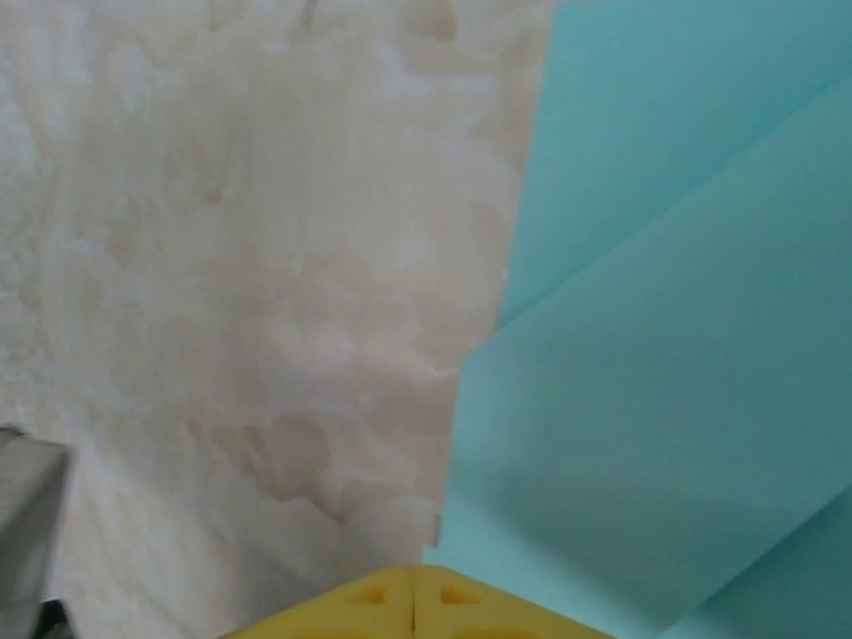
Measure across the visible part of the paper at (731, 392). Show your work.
Real size ≈ 4.6 cm
Edges: (620, 242), (819, 510)
Size in the image = sqrt((819 - 620)^2 + (510 - 242)^2) = 334 px
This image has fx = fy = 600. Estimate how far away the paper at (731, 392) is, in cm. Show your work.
Distance from the camera = focal length * real size / size in the image = 600 * 4.6 / 334 = 8.3 cm
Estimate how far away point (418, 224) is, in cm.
11.8
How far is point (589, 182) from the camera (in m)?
0.094
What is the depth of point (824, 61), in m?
0.072
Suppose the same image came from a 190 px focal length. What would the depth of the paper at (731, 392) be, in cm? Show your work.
Distance from the camera = focal length * real size / size in the image = 190 * 4.6 / 334 = 2.6 cm
